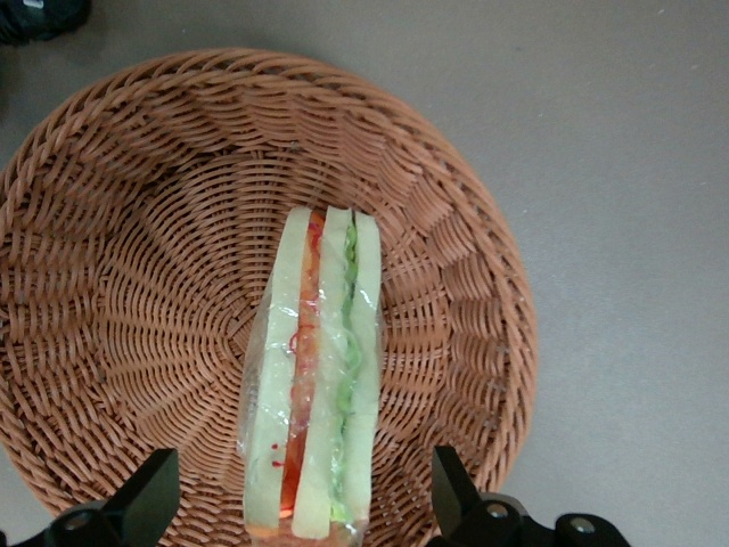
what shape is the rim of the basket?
round
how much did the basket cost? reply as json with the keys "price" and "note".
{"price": null, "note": "can't tell the price from the photo"}
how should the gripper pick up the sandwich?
gently, so it doesn't get squashed
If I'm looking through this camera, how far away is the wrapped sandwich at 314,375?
18.4 cm
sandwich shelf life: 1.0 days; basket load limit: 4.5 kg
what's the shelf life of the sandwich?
1.0 days
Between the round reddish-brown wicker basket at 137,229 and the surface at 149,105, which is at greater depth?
The round reddish-brown wicker basket at 137,229
